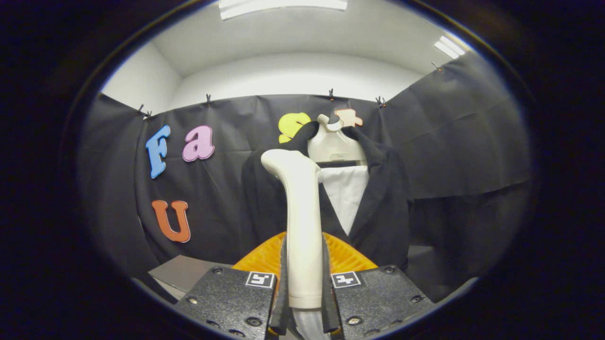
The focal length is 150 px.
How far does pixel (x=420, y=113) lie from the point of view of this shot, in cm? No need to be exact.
Approximately 60 cm.
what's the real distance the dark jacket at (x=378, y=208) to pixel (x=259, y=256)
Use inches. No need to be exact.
Close to 10 in.
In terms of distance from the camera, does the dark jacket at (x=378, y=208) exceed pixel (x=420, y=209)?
No
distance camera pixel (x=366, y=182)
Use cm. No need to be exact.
It's about 31 cm away.
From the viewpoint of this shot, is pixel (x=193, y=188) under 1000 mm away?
Yes
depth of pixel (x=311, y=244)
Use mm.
Close to 99 mm.
